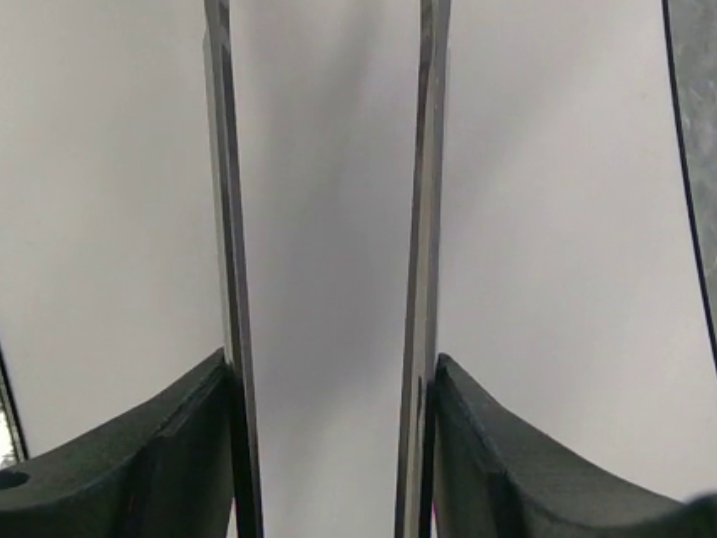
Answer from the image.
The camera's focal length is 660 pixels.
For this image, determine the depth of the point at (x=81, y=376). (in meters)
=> 0.177 meters.
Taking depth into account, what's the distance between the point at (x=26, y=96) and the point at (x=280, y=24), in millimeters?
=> 71 millimeters.
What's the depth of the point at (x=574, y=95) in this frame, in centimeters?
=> 20.8 centimeters.
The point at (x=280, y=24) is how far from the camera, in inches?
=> 7.4 inches.
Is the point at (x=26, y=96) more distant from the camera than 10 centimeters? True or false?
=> True.
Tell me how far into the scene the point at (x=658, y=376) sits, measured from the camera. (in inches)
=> 8.5 inches.
